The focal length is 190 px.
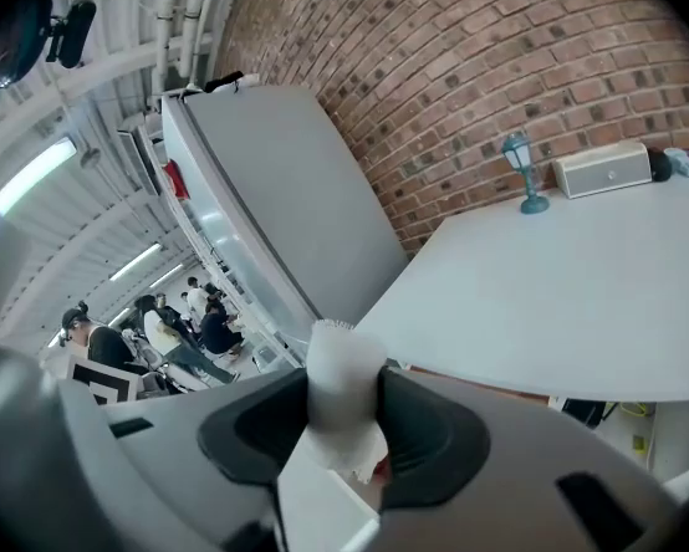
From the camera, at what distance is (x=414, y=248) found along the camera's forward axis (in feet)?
2.72

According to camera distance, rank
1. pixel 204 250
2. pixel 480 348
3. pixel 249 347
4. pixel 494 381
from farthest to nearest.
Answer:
pixel 249 347 > pixel 204 250 > pixel 480 348 > pixel 494 381

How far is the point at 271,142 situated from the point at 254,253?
1.141 ft

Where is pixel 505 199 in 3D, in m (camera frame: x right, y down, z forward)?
(0.519, -0.247, 0.473)

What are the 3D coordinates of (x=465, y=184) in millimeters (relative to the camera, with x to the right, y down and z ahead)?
(410, -309, 536)

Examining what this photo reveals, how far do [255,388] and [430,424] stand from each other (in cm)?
7.5

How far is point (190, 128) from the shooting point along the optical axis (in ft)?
1.06

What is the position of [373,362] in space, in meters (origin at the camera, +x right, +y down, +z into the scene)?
(0.017, 0.049, 0.100)

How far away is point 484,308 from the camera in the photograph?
0.23 metres

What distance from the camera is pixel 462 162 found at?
50.2 cm

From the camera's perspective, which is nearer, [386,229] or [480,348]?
[480,348]

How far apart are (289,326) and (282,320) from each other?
29 millimetres

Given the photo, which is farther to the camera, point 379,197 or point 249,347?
point 249,347

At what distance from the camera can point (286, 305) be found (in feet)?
1.48

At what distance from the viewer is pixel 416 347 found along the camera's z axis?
0.818 feet

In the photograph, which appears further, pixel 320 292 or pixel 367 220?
pixel 367 220

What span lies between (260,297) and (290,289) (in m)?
0.23

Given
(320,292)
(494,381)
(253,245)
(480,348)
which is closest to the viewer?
(494,381)

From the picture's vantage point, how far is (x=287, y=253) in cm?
47.0

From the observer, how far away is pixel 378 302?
1.341ft

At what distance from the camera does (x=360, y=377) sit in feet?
0.31

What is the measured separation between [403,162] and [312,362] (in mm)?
754

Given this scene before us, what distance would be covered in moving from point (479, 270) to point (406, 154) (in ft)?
1.74
